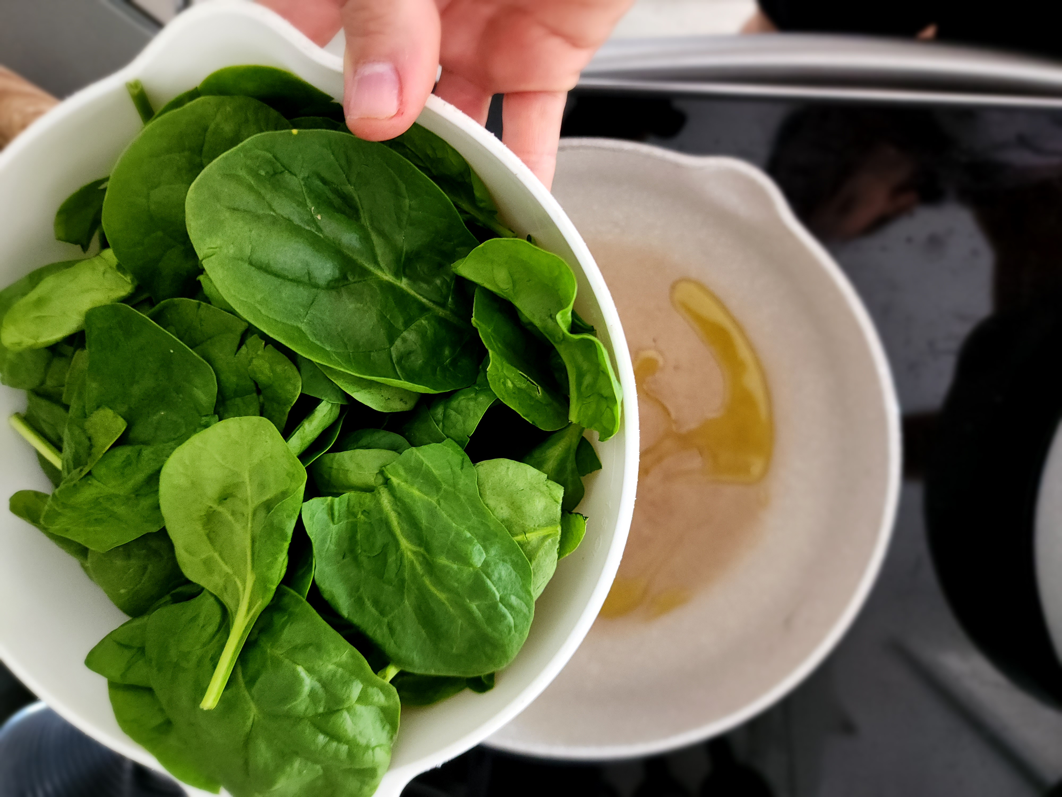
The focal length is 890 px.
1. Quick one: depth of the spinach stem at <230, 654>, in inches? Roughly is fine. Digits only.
9
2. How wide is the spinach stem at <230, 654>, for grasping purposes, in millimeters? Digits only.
4
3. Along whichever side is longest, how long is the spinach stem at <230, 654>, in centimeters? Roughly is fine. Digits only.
3
